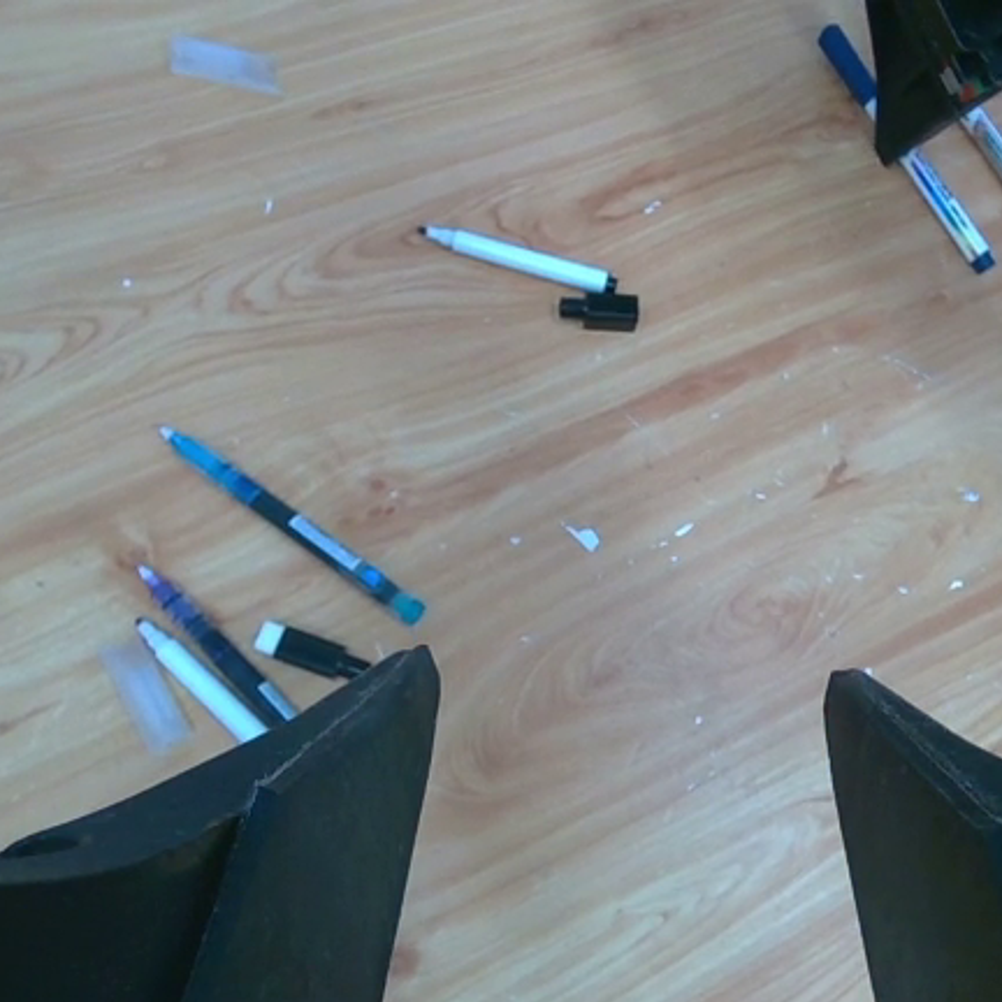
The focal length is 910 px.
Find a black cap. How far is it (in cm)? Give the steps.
Position in the image: (599, 311)
Edges: (560, 311), (639, 311)
Apparent size = 639 - 560 = 79 px
Real size ≈ 3.3 cm
Distance from the camera = focal length · real size / apparent size = 910 · 3.3 / 79 = 38.0 cm
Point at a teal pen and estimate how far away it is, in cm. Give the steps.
Position in the image: (242, 488)
Edges: (161, 427), (419, 616)
Apparent size = √((419 - 161)² + (616 - 427)²) = 320 px
Real size ≈ 12.1 cm
Distance from the camera = focal length · real size / apparent size = 910 · 12.1 / 320 = 34.4 cm
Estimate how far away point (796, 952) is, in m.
0.35
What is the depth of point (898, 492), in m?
0.40
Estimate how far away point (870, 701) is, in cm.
12.1
